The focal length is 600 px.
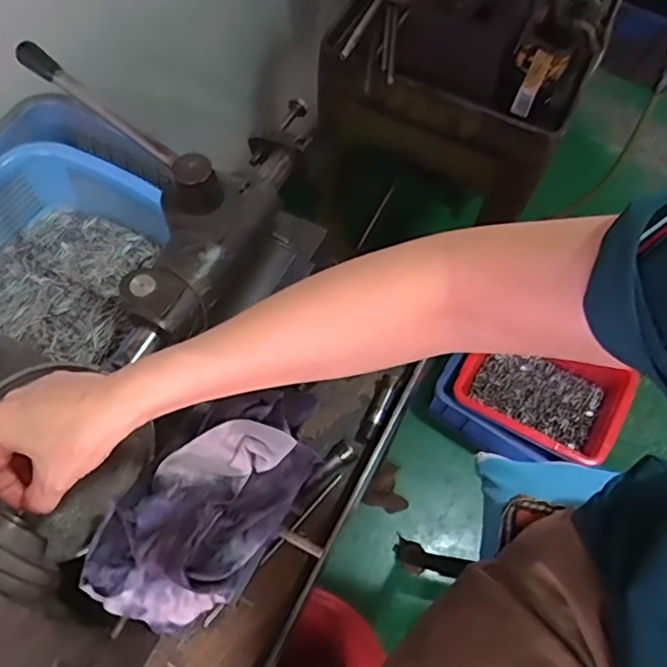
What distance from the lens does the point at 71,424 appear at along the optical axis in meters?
0.350

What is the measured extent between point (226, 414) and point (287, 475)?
0.061 metres

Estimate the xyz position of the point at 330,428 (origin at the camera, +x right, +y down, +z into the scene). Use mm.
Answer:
(-4, 105, 660)

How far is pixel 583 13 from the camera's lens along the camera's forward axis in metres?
0.741

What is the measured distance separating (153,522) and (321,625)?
550mm

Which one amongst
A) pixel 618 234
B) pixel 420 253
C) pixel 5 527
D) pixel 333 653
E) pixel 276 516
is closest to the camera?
pixel 618 234

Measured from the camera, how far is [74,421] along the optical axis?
350mm

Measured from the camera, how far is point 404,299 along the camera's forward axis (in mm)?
316

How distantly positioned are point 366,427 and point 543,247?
401 mm

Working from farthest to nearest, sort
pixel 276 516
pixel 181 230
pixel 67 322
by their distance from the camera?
1. pixel 67 322
2. pixel 181 230
3. pixel 276 516

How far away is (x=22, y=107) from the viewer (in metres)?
0.637

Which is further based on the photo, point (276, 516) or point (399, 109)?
point (399, 109)

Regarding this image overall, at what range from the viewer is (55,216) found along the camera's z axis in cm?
70.5

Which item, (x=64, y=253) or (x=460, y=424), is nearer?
(x=64, y=253)

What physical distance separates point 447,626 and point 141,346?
0.303m

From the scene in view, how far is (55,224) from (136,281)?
34.2 centimetres

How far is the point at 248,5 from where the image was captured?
3.702 feet

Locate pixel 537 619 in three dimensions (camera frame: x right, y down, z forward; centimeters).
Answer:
(13.5, 18.9, 39.9)

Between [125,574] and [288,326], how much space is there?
19.4 cm

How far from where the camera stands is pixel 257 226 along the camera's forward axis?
48.9cm

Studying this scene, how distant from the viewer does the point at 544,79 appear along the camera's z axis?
0.783 m

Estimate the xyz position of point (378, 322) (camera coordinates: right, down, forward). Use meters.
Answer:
(0.024, -0.006, 0.325)

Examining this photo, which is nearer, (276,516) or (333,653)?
(276,516)
